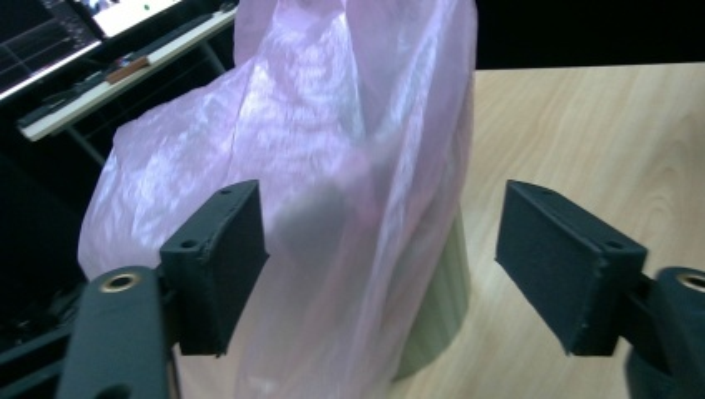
Estimate, in the real 3D scene, the distance from pixel 120,88 to pixel 133,98. Round it.
50 centimeters.
If I'm looking through this camera, how far away is pixel 621,330? Round it.
7 centimeters.
Give me the range from the camera to pixel 133,98. Round it.
175 centimeters.
Farther one, pixel 69,172 or pixel 426,298?
Pixel 69,172.
Which is nearest the camera out of pixel 647,195 and pixel 120,88?
Pixel 647,195.
How far is pixel 549,374 from me, looking through this camera? Round it.
23 centimeters.
Please estimate how far pixel 621,330 lies from pixel 549,374. Round it.
20 centimeters.
